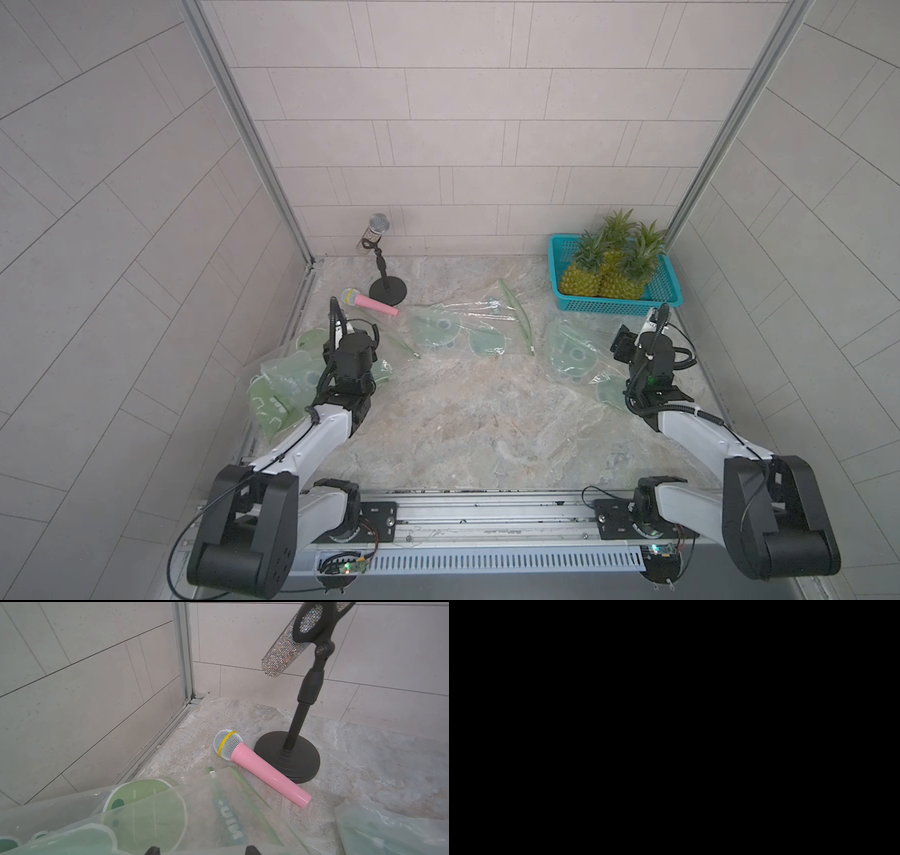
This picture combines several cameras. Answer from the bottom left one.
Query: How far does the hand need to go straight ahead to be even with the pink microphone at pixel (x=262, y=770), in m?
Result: 0.177 metres
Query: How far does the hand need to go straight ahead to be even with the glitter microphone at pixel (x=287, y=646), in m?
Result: 0.212 metres
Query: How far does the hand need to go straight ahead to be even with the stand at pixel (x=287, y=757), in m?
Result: 0.209 metres
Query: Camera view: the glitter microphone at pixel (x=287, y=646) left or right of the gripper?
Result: right
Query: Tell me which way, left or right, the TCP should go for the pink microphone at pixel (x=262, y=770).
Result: right
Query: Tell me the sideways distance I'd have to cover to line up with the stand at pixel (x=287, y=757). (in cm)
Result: 14.6 centimetres to the right
